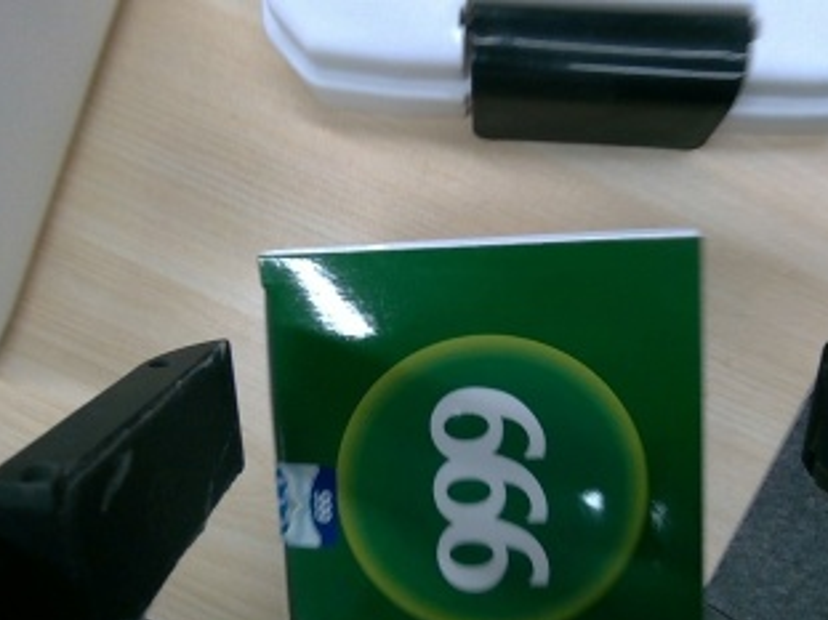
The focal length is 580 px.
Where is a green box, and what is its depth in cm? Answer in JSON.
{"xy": [485, 363], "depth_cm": 9.9}
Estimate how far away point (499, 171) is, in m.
0.170
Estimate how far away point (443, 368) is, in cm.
9.9
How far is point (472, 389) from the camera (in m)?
0.099
